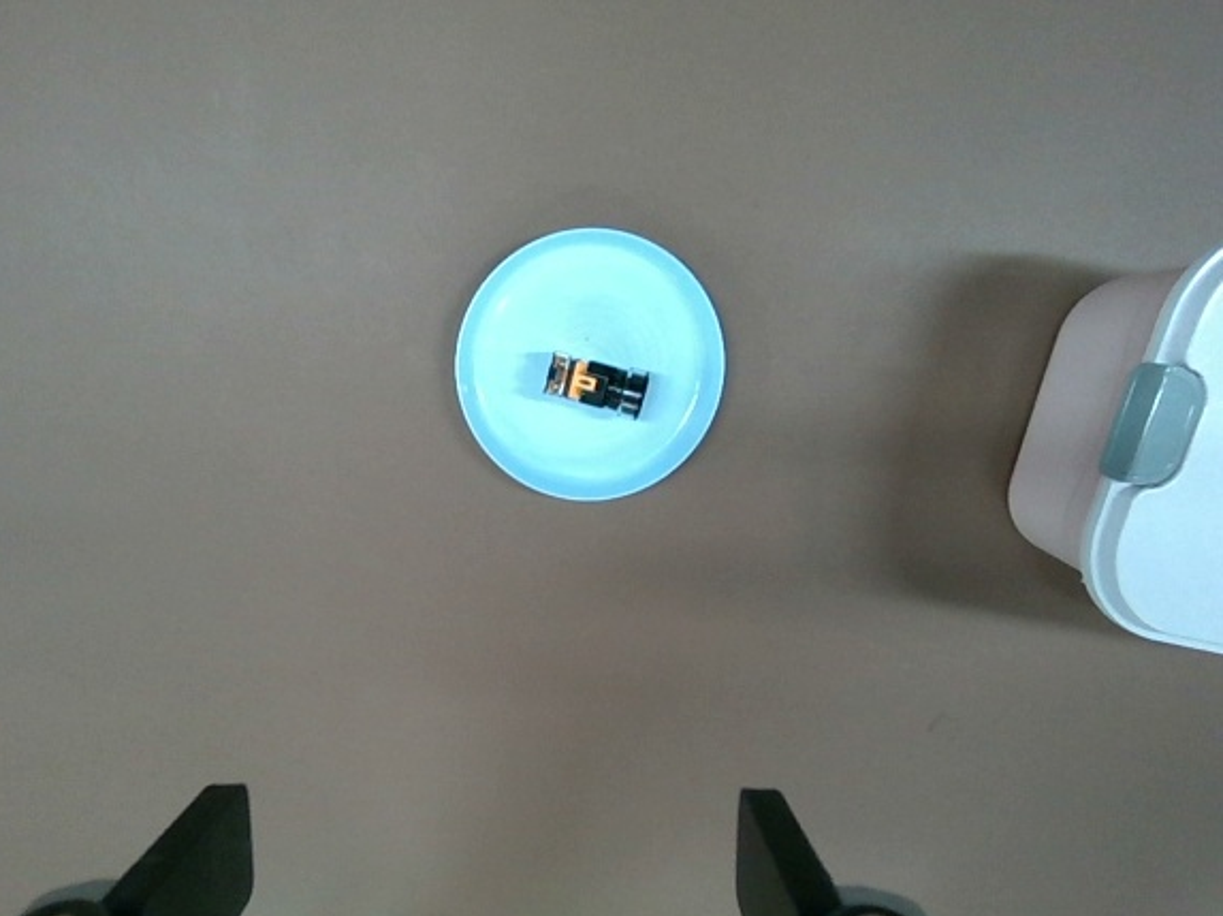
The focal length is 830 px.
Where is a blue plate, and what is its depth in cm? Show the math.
Position in the image: (590, 293)
Opposite edges: (494, 460), (686, 268)
Apparent size = √((686 - 494)² + (460 - 268)²) = 272 px
Actual size ≈ 18.6 cm
Distance from the camera = focal length · actual size / apparent size = 830 · 18.6 / 272 = 56.8 cm
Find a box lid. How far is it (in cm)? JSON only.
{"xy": [1153, 534], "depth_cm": 45.6}
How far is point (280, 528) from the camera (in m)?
0.62
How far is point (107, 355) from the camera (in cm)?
58.6
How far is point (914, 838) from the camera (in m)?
0.68
